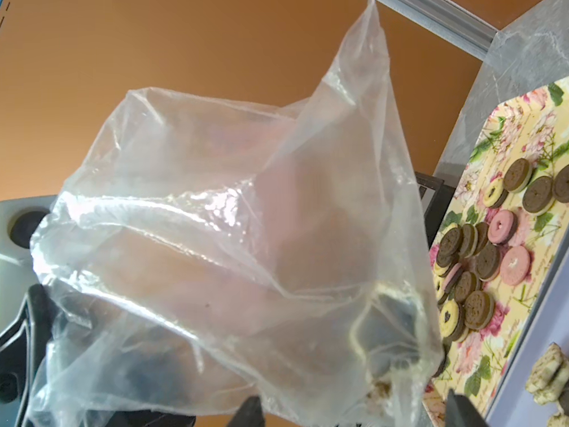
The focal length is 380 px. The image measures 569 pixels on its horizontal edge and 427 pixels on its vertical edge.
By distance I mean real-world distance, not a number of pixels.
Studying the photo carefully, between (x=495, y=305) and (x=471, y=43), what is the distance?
20.38 inches

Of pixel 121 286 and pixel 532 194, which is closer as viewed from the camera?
pixel 121 286

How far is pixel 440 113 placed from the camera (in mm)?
655

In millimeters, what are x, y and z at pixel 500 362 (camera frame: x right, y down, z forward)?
(160, 103, 259)

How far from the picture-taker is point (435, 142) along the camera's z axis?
0.661m

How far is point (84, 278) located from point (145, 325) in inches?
0.93

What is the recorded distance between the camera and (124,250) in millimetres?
127

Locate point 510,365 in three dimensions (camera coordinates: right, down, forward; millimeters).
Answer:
(151, 95, 234)

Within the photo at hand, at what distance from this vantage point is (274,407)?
0.354 feet

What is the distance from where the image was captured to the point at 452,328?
31.0 cm

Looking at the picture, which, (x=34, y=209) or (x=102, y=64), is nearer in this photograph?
(x=34, y=209)

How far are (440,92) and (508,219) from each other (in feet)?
1.373

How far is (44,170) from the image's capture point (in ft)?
2.376

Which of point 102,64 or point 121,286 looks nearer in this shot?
point 121,286

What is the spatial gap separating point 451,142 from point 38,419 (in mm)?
580

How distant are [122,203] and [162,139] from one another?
0.023 m

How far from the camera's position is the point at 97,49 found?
27.33 inches

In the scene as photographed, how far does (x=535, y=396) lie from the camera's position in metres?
0.200

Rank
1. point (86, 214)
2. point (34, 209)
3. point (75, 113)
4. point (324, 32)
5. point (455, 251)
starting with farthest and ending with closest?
point (75, 113) → point (324, 32) → point (455, 251) → point (34, 209) → point (86, 214)

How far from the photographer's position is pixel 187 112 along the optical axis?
0.457ft

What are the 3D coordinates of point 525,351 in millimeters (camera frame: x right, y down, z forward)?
(157, 84, 225)

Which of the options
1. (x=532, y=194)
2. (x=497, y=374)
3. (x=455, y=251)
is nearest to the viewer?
(x=497, y=374)

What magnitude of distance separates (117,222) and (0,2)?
76.1 centimetres
